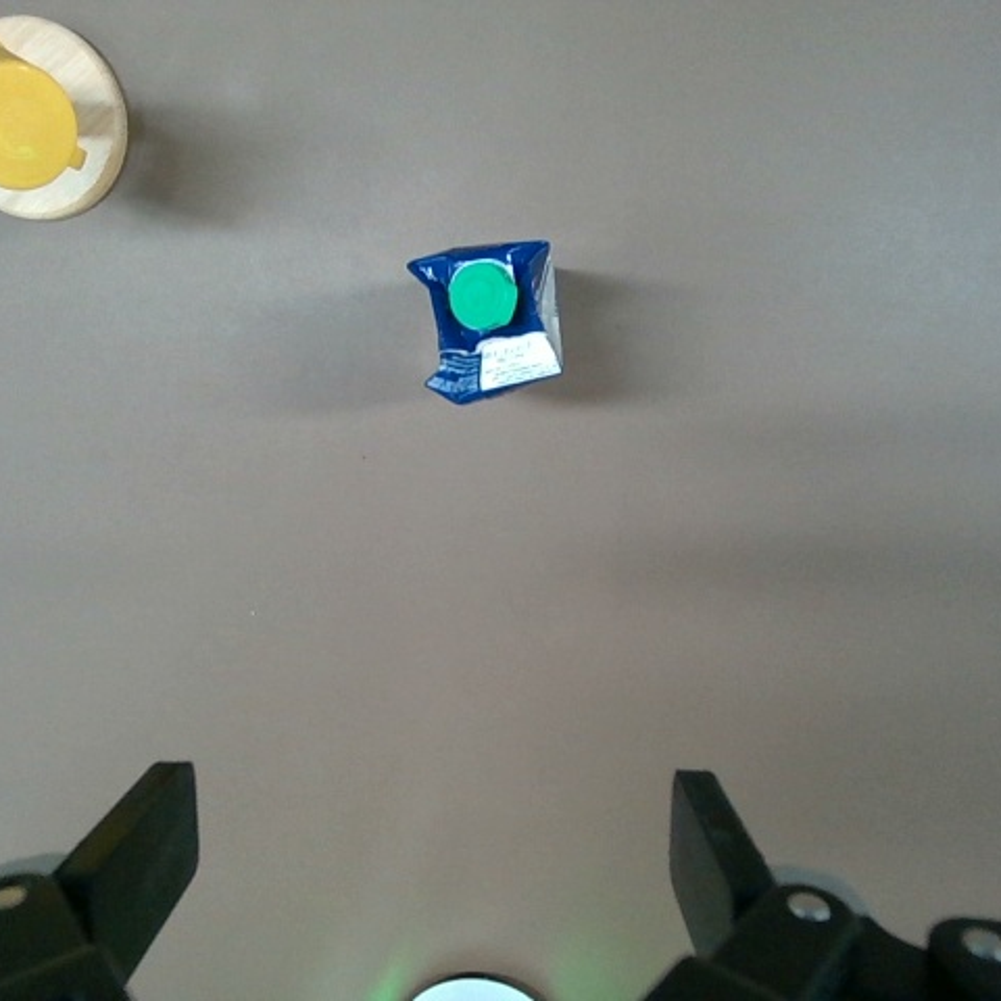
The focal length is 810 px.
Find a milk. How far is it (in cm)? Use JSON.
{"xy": [489, 324], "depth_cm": 38.2}
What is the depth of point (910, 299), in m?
0.557
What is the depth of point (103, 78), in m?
0.555
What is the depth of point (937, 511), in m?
0.587
